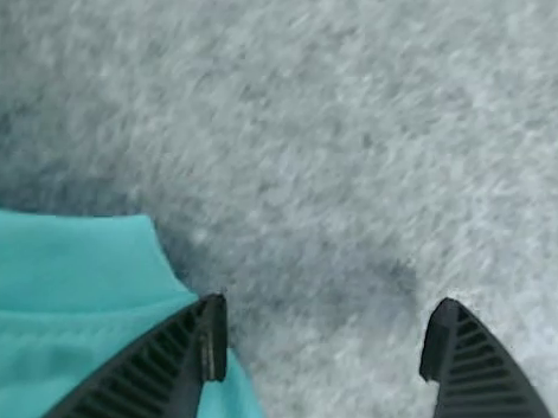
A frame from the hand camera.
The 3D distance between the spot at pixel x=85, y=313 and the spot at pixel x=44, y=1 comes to 3.1 inches.
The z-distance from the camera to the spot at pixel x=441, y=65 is 5.3 inches.
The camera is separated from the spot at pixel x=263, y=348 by 5.3 inches.
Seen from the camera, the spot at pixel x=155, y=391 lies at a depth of 3.8 inches.
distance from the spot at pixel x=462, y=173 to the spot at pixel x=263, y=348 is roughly 2.6 inches
